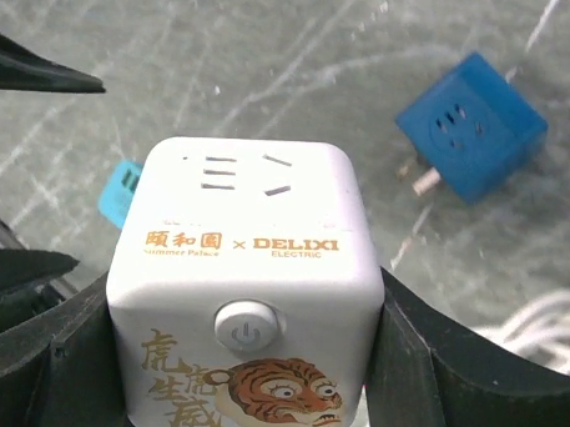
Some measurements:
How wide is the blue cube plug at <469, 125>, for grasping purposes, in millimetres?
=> roughly 58 millimetres
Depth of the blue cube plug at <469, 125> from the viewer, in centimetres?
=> roughly 29.4 centimetres
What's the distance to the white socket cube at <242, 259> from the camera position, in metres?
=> roughly 0.107 metres
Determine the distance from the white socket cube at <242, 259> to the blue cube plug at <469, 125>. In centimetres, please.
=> roughly 22.5 centimetres
